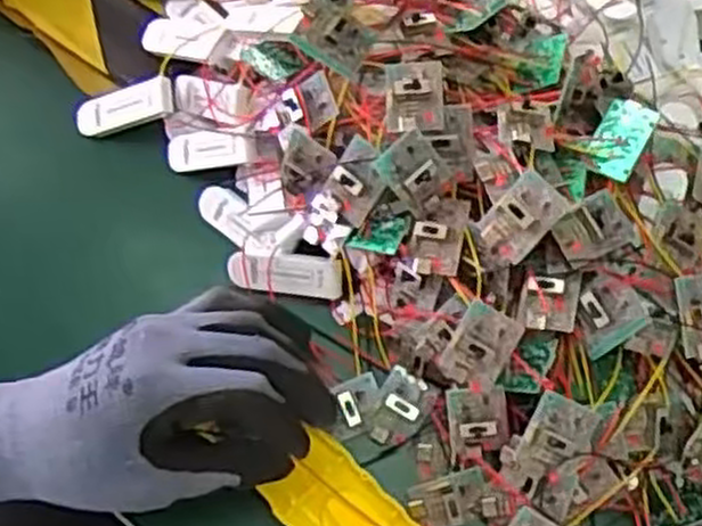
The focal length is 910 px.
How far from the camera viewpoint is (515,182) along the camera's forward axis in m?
0.395

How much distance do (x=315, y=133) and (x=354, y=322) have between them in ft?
0.326

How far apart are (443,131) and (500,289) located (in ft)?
0.254

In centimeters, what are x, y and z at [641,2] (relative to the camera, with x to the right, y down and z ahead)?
(16.4, -14.8, 49.7)

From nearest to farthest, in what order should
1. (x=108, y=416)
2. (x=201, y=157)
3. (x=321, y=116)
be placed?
(x=108, y=416)
(x=321, y=116)
(x=201, y=157)

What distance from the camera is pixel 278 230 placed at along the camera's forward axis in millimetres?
458

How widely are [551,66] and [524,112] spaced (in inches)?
1.55

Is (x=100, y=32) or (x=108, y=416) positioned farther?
(x=100, y=32)

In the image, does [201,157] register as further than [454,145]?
Yes

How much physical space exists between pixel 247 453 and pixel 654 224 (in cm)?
20.9

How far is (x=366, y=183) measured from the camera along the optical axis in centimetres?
41.1

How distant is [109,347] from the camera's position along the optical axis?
0.406 metres

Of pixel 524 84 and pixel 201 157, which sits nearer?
pixel 524 84

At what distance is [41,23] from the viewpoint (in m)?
0.522

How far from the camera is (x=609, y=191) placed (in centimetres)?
39.7

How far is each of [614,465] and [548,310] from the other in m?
0.079

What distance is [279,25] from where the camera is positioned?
0.446m

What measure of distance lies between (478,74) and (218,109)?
0.135 metres

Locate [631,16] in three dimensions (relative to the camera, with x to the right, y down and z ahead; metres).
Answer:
(0.152, -0.134, 0.477)

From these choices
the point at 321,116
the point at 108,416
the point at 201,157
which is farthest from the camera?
the point at 201,157

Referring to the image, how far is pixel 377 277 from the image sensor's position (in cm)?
45.7

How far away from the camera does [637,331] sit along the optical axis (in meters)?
0.393

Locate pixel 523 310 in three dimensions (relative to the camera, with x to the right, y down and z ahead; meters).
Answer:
(0.078, 0.021, 0.406)
